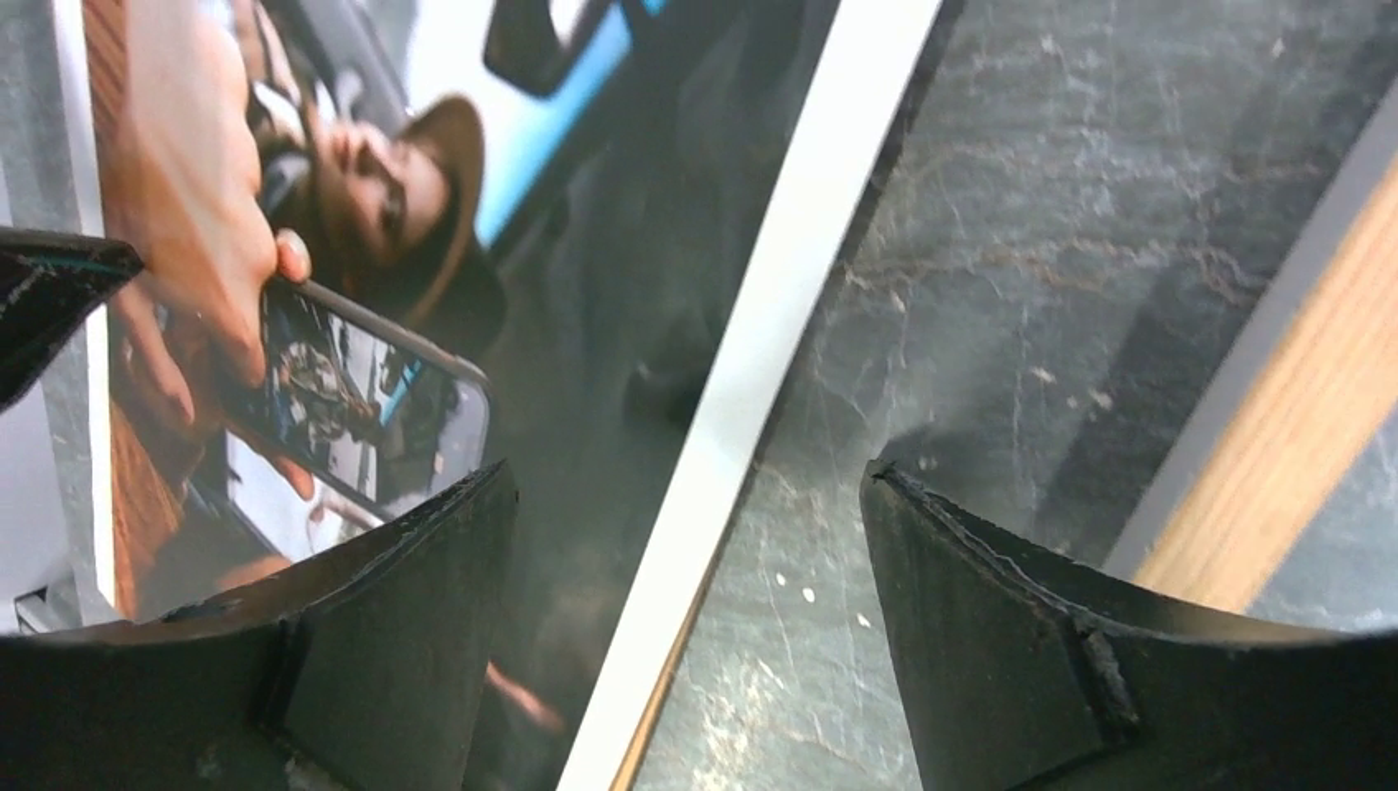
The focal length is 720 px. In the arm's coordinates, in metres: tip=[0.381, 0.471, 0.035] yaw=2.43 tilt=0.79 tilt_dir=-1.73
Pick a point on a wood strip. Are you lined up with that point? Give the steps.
Wood strip: pixel (1322, 396)
Spot straight below the gripper: (729, 451)
Error right in the image ≈ 0.104 m
Error up in the image ≈ 0.025 m
Image right, in the arm's axes = (cos(yaw), sin(yaw)) = (cos(2.43), sin(2.43)) = (-0.757, 0.653)
Image up, in the arm's axes = (-sin(yaw), cos(yaw)) = (-0.653, -0.757)
Move = error right × image right + error up × image up = 0.104 × (-0.757, 0.653) + 0.025 × (-0.653, -0.757) = (-0.095, 0.049) m
New position = tip + move = (0.381, 0.471) + (-0.095, 0.049) = (0.286, 0.520) m
Length of the move = √((-0.095)² + 0.049²) = 0.107 m
Lined up (within 0.02 m)? 0.107 ≥ 0.02, so no
